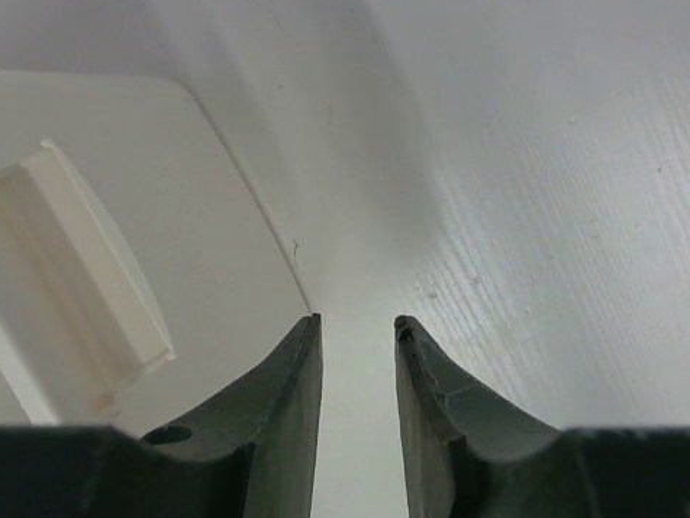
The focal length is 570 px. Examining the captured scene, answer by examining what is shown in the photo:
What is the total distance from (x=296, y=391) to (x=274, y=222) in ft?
0.77

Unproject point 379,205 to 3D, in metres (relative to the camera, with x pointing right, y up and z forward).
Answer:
(0.018, 0.028, 0.295)

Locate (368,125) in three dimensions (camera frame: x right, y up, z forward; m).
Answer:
(0.012, 0.067, 0.284)

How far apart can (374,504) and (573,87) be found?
10.79 inches

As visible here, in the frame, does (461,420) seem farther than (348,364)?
No

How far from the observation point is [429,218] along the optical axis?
0.29 m

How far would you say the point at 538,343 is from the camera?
28.3 centimetres

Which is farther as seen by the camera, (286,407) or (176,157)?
(176,157)

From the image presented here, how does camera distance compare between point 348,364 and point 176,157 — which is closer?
point 176,157

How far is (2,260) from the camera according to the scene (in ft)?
0.56

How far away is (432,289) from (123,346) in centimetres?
15.9

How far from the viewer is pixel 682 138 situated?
22.9 centimetres

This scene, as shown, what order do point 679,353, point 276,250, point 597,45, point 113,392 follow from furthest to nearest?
1. point 276,250
2. point 679,353
3. point 597,45
4. point 113,392

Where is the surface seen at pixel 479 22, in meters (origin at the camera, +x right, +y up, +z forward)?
(0.060, 0.105, 0.248)

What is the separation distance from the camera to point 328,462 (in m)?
0.37

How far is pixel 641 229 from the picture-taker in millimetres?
246

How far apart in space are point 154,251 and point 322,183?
0.10 metres

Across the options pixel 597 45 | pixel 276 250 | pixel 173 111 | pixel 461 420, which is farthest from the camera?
pixel 276 250

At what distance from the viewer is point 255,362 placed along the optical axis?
265mm

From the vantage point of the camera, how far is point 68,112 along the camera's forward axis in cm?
23.9

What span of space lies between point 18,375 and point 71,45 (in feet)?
0.82

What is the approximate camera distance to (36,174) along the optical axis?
0.19 meters
